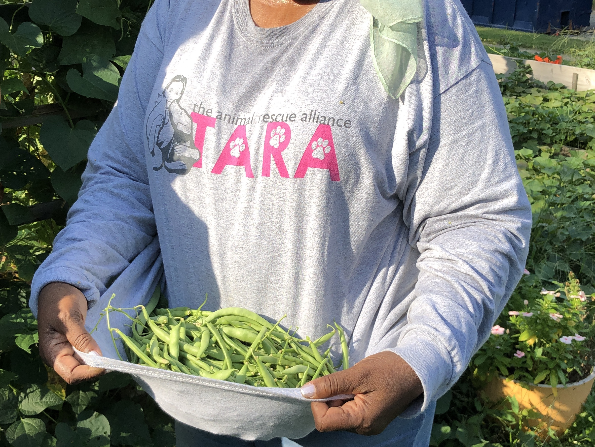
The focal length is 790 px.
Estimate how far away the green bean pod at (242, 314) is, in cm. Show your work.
Endpoints: (205, 319), (269, 323)
Physical size ≈ 12.3 cm
Size in the image = √((269 − 205)² + (323 − 319)²) = 64 px
Distance = focal length × physical size ÷ size in the image = 790 × 12.3 ÷ 64 = 151.8 cm
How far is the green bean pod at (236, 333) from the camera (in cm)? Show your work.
Endpoints: (219, 327), (256, 338)
Physical size ≈ 7.2 cm
Size in the image = √((256 − 219)² + (338 − 327)²) = 39 px
Distance = focal length × physical size ÷ size in the image = 790 × 7.2 ÷ 39 = 145.8 cm
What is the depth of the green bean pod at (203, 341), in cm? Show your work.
Endpoints: (207, 327), (200, 358)
Physical size ≈ 5.8 cm
Size in the image = √((207 − 200)² + (358 − 327)²) = 32 px
Distance = focal length × physical size ÷ size in the image = 790 × 5.8 ÷ 32 = 143.2 cm
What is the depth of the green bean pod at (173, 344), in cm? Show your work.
Endpoints: (176, 323), (175, 359)
Physical size ≈ 6.5 cm
Size in the image = √((176 − 175)² + (359 − 323)²) = 36 px
Distance = focal length × physical size ÷ size in the image = 790 × 6.5 ÷ 36 = 142.6 cm
